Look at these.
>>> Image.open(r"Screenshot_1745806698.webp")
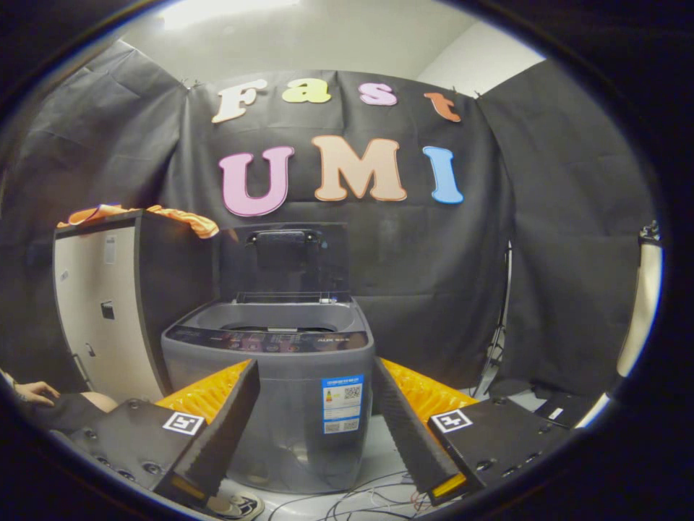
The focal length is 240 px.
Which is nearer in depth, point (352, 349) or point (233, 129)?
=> point (352, 349)
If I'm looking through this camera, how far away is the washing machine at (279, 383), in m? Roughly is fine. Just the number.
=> 0.29
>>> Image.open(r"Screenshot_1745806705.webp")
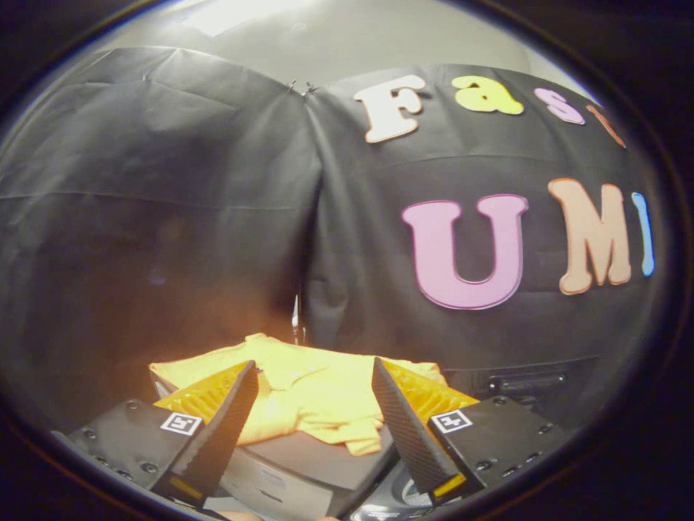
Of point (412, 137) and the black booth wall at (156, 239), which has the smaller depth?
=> black booth wall at (156, 239)
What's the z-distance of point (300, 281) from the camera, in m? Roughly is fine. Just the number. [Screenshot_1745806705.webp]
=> 0.68
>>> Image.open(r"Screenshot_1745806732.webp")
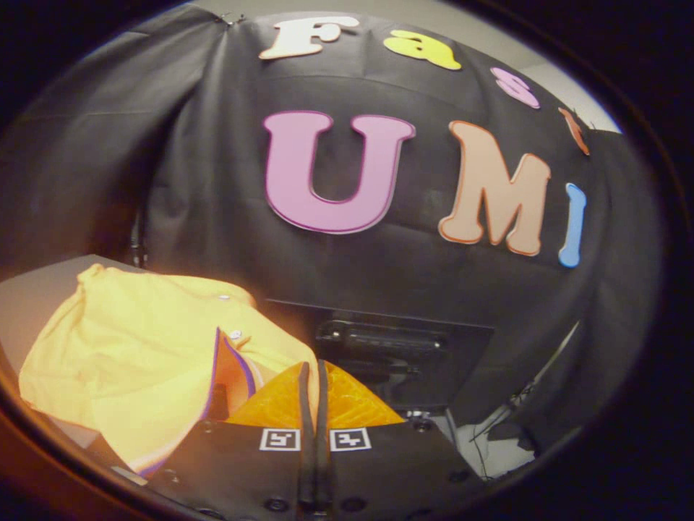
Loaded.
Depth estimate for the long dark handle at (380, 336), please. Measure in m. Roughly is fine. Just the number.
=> 0.30
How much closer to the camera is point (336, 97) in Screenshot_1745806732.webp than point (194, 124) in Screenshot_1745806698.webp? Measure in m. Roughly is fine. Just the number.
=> 0.37
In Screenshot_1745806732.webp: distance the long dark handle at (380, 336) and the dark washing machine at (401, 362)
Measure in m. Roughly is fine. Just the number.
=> 0.07
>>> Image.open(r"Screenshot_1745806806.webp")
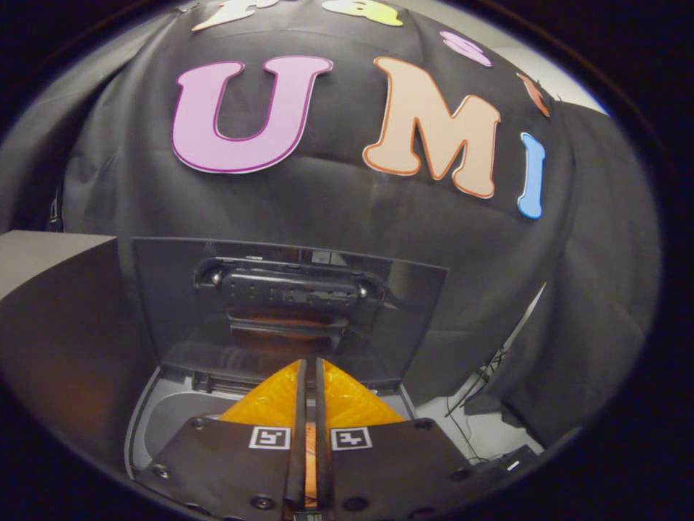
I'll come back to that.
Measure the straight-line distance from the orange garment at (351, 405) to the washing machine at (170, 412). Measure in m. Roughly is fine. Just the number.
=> 0.27
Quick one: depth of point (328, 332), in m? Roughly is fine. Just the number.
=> 0.26
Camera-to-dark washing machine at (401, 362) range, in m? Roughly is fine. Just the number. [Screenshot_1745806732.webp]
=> 0.31
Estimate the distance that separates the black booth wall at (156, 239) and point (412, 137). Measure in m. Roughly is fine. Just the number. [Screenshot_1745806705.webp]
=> 0.70
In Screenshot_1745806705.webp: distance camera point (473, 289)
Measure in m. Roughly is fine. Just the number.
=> 0.50
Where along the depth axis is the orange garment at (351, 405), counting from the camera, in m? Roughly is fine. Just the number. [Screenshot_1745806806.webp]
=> 0.09
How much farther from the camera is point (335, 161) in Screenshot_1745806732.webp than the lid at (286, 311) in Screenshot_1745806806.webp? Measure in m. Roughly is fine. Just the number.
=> 0.20
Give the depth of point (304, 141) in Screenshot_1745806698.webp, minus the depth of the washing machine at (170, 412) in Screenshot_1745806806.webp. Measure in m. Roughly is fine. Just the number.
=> 0.61
